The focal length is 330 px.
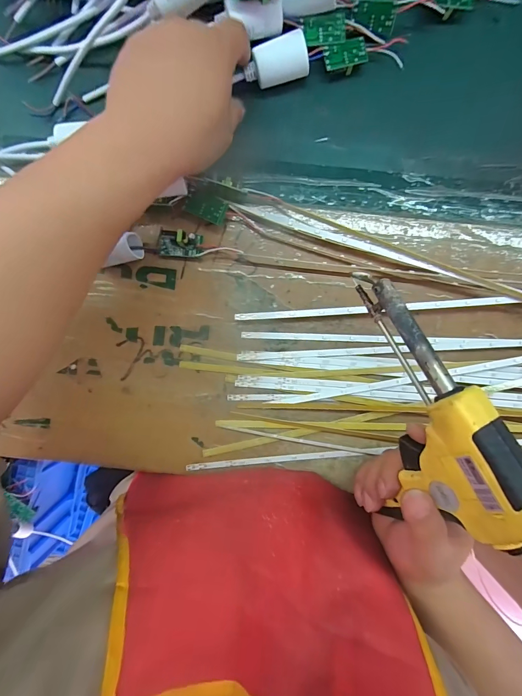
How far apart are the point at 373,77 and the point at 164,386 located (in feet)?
1.097

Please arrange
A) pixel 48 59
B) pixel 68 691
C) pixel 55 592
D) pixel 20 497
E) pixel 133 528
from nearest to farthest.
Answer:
1. pixel 68 691
2. pixel 55 592
3. pixel 133 528
4. pixel 48 59
5. pixel 20 497

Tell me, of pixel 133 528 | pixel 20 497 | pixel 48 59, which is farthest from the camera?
pixel 20 497

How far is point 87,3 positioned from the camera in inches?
11.23

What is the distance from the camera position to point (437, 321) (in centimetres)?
30.7

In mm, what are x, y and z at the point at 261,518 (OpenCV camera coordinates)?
(0, 120, 237)

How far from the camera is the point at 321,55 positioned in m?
0.286

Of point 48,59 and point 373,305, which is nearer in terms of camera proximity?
point 373,305

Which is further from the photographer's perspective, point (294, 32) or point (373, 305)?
point (294, 32)

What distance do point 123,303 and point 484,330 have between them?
1.101 feet

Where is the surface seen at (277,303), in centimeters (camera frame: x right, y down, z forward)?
(1.6, -4.1, 31.1)

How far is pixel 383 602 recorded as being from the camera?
248mm

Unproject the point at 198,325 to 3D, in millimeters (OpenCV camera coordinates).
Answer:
(-58, -21, 314)

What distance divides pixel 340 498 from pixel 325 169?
30.4 centimetres

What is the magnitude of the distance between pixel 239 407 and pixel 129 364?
0.368ft

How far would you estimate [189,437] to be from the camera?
321 mm

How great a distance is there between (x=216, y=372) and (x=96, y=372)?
115 millimetres

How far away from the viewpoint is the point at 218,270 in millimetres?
311

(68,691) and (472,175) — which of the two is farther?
(472,175)

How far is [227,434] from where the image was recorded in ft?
1.047

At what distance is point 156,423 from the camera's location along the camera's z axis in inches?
12.68

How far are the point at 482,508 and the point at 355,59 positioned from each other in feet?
1.167

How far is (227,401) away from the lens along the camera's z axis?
317 millimetres
